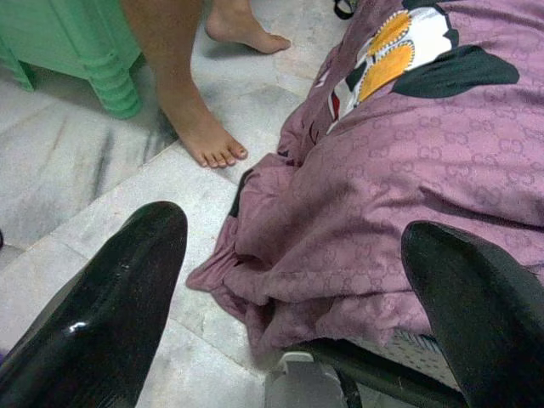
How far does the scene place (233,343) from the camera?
59.2cm

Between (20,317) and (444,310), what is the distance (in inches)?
29.33

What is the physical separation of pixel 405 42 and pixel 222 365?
21.39 inches

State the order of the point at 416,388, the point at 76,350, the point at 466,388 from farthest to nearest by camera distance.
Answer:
the point at 416,388 → the point at 466,388 → the point at 76,350

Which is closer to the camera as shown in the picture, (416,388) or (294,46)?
(416,388)

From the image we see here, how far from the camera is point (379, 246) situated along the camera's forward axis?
0.796 ft

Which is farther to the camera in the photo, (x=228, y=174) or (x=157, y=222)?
(x=228, y=174)

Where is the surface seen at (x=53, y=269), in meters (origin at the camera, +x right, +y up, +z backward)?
(-0.425, -0.124, -0.652)

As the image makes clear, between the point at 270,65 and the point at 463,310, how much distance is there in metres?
0.931

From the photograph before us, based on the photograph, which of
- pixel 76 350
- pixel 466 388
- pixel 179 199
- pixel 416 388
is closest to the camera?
pixel 76 350

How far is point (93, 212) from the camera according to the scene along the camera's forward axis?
0.711 meters

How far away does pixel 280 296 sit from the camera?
0.351 metres

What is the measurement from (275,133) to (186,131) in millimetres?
208

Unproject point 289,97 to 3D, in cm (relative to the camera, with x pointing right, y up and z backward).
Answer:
(3.6, 27.1, -86.5)

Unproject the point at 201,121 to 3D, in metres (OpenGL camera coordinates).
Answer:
(-0.154, 0.174, -0.719)

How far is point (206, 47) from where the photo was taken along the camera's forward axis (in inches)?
37.20

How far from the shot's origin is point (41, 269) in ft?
2.137

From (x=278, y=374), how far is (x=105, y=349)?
269mm

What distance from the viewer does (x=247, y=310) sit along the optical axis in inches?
21.42

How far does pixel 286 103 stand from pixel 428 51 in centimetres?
54.5

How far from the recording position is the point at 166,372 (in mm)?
575

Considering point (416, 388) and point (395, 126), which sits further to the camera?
point (416, 388)

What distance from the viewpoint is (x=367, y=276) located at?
24.5cm
